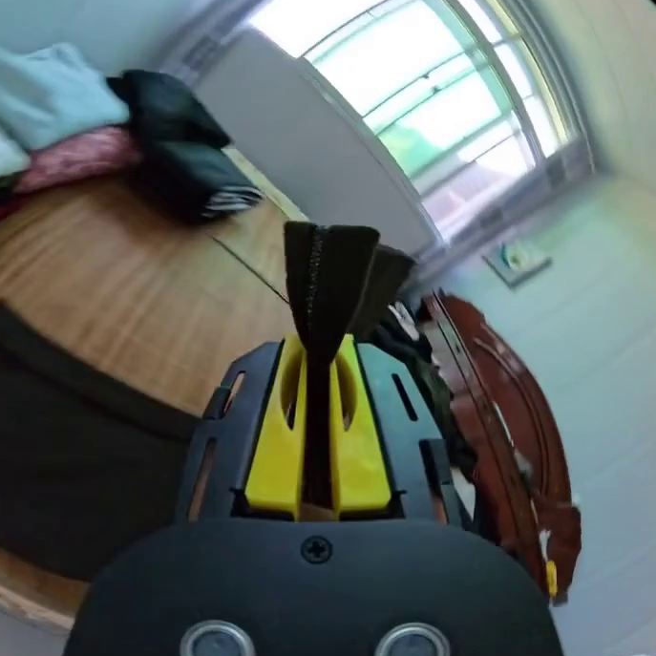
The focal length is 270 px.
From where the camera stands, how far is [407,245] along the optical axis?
2.59 metres

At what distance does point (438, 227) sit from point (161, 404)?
286.6cm

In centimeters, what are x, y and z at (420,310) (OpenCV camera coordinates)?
(86.5, -16.5, 244.4)

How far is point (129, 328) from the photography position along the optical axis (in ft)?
1.29

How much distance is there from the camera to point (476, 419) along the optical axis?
1.51 meters

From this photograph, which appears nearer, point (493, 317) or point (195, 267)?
point (195, 267)

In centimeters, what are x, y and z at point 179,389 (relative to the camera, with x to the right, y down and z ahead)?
(-25.8, 10.5, 42.0)

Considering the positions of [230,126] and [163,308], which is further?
[230,126]

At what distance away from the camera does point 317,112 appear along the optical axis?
5.935 ft

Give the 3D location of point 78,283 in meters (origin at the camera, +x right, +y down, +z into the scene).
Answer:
(-0.428, -0.084, 0.340)

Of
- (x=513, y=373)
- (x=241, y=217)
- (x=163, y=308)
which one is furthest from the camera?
(x=513, y=373)

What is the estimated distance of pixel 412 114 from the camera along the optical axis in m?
1.88

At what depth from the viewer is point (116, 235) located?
1.472 feet

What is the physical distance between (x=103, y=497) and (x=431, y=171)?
2898mm

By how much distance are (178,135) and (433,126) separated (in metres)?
2.30

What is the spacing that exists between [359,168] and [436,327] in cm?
151.2

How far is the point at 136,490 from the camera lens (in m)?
0.26

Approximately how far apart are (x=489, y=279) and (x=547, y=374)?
1081 millimetres

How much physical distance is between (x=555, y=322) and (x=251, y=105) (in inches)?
114.84

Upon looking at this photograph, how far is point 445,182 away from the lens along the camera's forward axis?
2276mm

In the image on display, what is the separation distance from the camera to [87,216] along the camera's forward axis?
1.315 ft

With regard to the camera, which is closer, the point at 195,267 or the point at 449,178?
the point at 195,267

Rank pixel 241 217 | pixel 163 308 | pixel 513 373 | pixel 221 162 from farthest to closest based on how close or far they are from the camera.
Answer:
pixel 513 373
pixel 241 217
pixel 221 162
pixel 163 308
